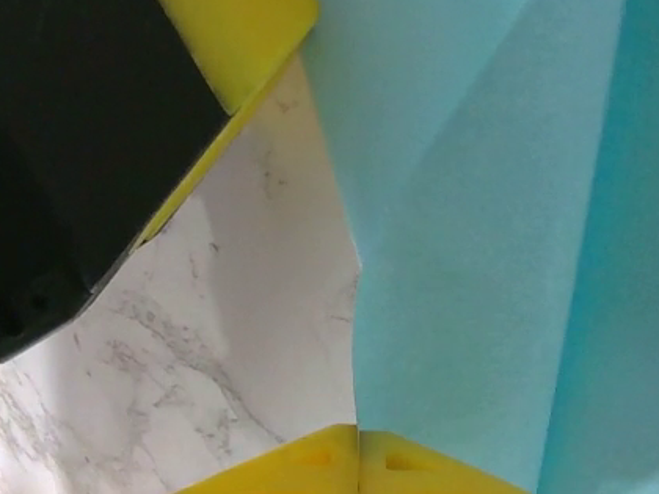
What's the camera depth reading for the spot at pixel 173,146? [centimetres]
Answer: 10.1 cm
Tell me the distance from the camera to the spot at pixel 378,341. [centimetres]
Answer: 14.7 cm
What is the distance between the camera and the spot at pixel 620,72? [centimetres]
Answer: 9.2 cm
